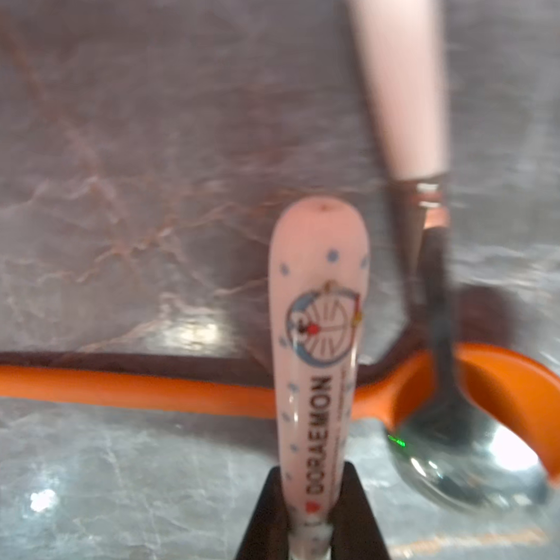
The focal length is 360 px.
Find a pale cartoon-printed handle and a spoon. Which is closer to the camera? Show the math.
Pale cartoon-printed handle: at (306, 395), depth ≈ 6.0 cm
Spoon: at (461, 457), depth ≈ 8.3 cm
Depths: 6.0 < 8.3
Closer to the camera: pale cartoon-printed handle
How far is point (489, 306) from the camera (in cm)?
8.8
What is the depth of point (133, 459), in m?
0.104
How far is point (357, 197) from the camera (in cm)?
7.9
